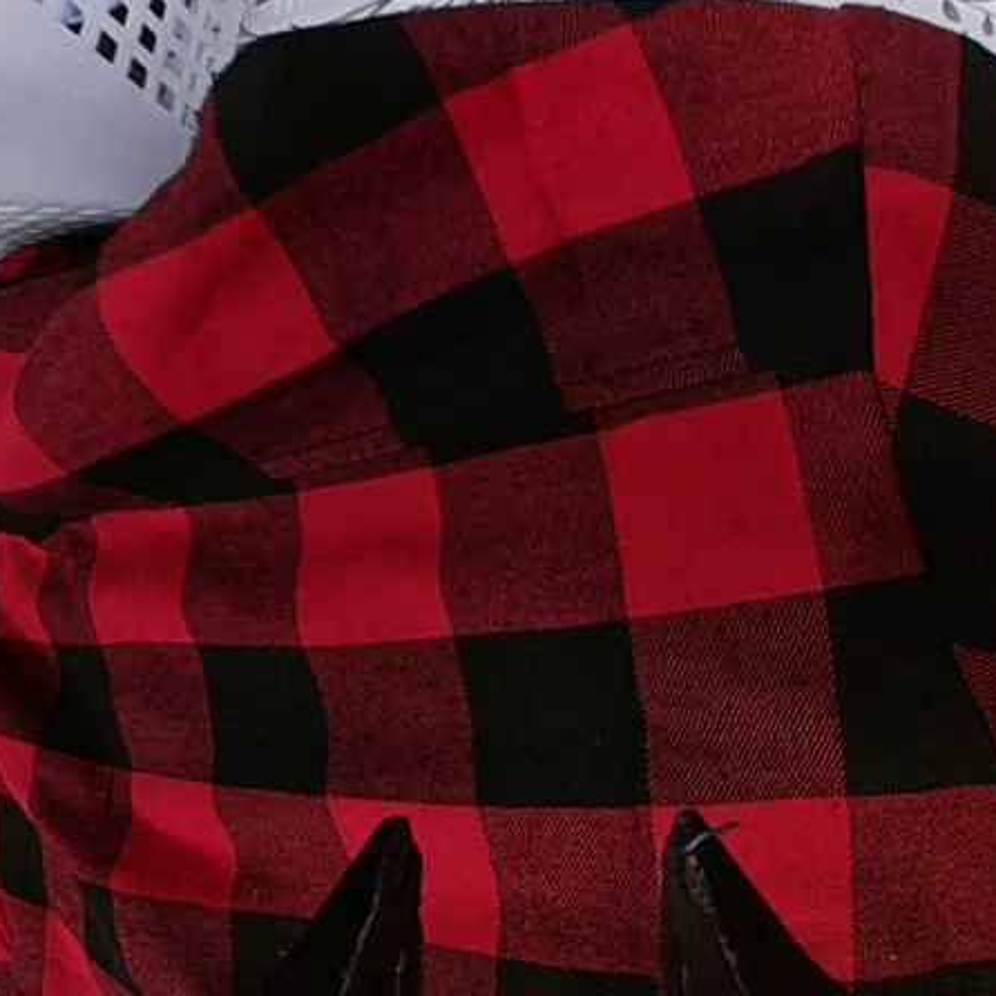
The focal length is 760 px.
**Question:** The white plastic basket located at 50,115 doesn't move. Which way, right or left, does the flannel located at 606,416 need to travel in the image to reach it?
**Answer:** Left.

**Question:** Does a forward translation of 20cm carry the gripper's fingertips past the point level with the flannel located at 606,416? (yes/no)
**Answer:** Yes.

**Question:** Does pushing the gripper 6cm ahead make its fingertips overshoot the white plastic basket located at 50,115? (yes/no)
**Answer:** No.

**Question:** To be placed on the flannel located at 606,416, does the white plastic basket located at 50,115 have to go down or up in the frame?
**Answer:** Down.

